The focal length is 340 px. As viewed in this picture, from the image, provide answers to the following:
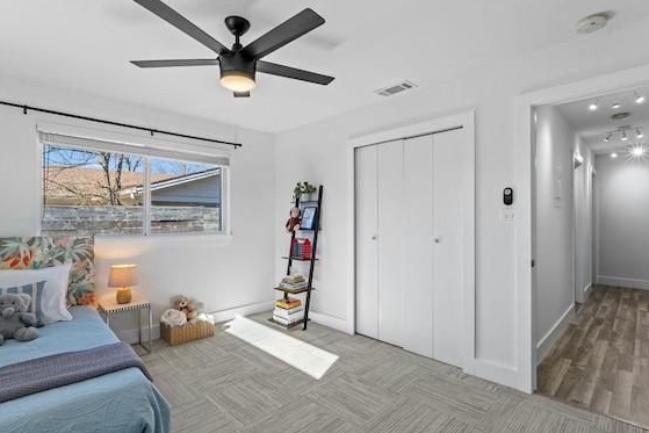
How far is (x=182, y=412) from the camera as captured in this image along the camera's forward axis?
2.31 m

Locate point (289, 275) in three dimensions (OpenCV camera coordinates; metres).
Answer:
(-0.43, 0.74, 4.25)

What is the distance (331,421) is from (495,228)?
1.88 metres

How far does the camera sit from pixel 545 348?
126 inches

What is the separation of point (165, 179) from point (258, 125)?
129 cm

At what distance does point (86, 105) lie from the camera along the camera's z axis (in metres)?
3.25

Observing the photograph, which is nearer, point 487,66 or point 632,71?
point 632,71

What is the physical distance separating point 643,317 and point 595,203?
104 inches

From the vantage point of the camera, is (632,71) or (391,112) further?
(391,112)

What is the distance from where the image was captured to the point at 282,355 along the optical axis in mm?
3220

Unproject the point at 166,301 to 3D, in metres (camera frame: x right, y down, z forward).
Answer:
(-1.74, 0.94, 3.75)

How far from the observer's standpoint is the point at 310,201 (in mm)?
4272

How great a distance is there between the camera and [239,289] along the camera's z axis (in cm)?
436

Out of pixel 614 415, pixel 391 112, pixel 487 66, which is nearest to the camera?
pixel 614 415

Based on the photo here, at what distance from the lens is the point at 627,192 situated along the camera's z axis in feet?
19.6

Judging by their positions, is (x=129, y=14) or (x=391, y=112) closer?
(x=129, y=14)

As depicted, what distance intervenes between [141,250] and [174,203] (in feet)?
2.19

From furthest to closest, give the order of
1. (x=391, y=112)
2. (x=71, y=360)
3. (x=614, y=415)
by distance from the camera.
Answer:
(x=391, y=112), (x=614, y=415), (x=71, y=360)

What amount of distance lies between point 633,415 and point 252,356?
289 cm

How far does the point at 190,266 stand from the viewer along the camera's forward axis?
3938 mm

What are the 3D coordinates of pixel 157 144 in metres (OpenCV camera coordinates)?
(-1.80, -0.77, 3.70)

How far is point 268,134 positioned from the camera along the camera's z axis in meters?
4.69

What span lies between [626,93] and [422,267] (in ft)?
8.10
